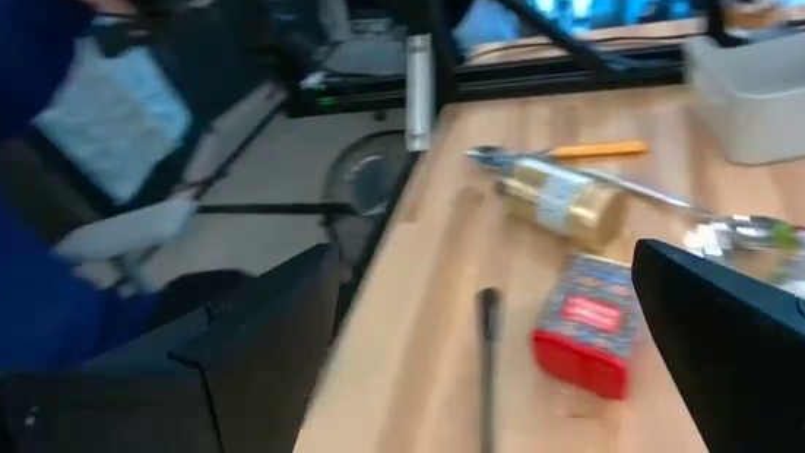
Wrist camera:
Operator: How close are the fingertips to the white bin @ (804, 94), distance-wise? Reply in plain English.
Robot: It measures 0.40 meters.
